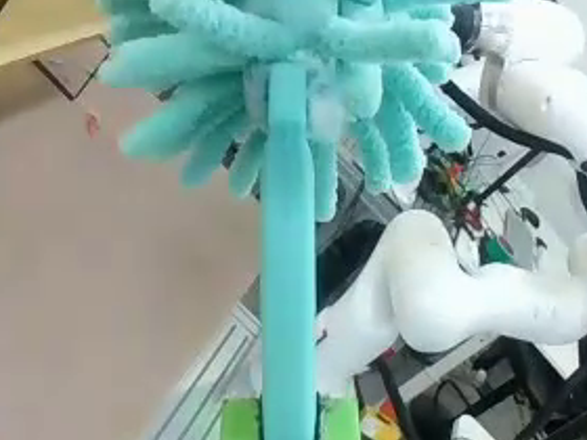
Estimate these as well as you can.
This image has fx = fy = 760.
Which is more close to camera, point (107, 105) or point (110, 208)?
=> point (110, 208)
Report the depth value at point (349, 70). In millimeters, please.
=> 136 millimetres
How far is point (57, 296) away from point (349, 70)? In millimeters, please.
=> 808 millimetres
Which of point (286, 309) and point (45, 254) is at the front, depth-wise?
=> point (286, 309)
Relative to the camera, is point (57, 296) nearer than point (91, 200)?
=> yes
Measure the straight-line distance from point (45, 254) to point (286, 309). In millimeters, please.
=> 832 millimetres
